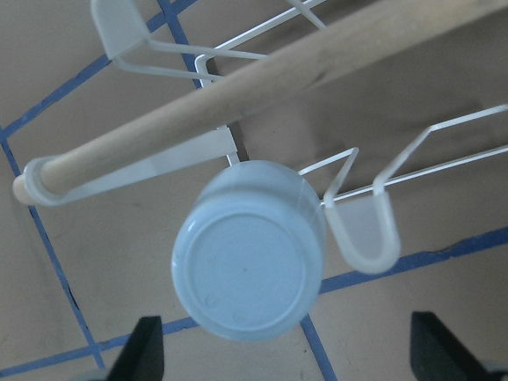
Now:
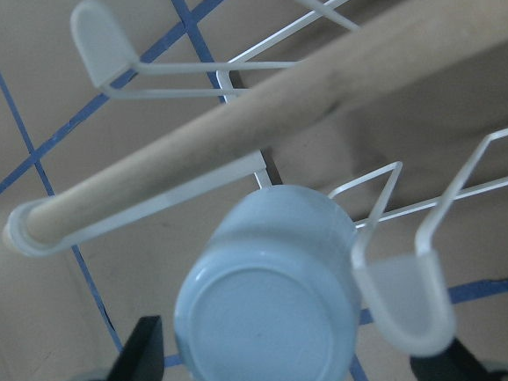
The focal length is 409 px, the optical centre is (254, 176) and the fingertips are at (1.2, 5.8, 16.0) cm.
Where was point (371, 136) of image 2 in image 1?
[332, 125]
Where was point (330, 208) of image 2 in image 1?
[299, 179]
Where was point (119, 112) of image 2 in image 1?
[94, 95]
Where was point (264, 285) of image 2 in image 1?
[249, 228]
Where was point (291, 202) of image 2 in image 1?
[266, 170]
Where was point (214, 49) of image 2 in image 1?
[193, 40]
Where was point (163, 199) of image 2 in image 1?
[151, 166]
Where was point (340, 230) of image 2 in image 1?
[308, 195]
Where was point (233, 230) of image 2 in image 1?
[220, 188]
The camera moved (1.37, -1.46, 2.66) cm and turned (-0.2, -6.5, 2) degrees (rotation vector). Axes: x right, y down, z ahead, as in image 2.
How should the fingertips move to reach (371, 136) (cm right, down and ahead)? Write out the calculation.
Match in image 1: (332, 125)
Lens distortion: small
Without the rotation = (332, 125) rotated by (0.2, 6.5, -2) degrees = (379, 118)
Shift in y = 118 − 136 = -18 px
Pixels from centre = 118 − 176 = -58 px
Depth = (focal length × move down − pixels from centre × move ahead) / shift = (409 × (-1.46) − (-58) × 2.66) / (-18) = (-597.14 − (-154.28)) / (-18) = -442.86 / (-18) = 24.6 cm
Right of the camera = (x − centre x) × depth / focal length = (371 − 254) × 24.6 / 409 = 7.0 cm
Down from the camera = (y − centre y) × depth / focal length = (136 − 176) × 24.6 / 409 = -2.4 cm
Offset = (right, down, depth) − fingertips = (7.0, -2.4, 24.6) − (1.2, 5.8, 16.0) = (5.8, -8.2, 8.6) cm
Between the fingers? no
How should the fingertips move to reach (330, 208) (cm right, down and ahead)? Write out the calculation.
Match in image 1: (299, 179)
Lens distortion: small
Without the rotation = (299, 179) rotated by (0.2, 6.5, -2) degrees = (347, 175)
Shift in y = 175 − 208 = -33 px
Pixels from centre = 175 − 176 = -1 px
Depth = (focal length × move down − pixels from centre × move ahead) / shift = (409 × (-1.46) − (-1) × 2.66) / (-33) = (-597.14 − (-2.66)) / (-33) = -594.48 / (-33) = 18.0 cm
Right of the camera = (x − centre x) × depth / focal length = (330 − 254) × 18.0 / 409 = 3.3 cm
Down from the camera = (y − centre y) × depth / focal length = (208 − 176) × 18.0 / 409 = 1.4 cm
Offset = (right, down, depth) − fingertips = (3.3, 1.4, 18.0) − (1.2, 5.8, 16.0) = (2.1, -4.4, 2.0) cm
Between the fingers? no
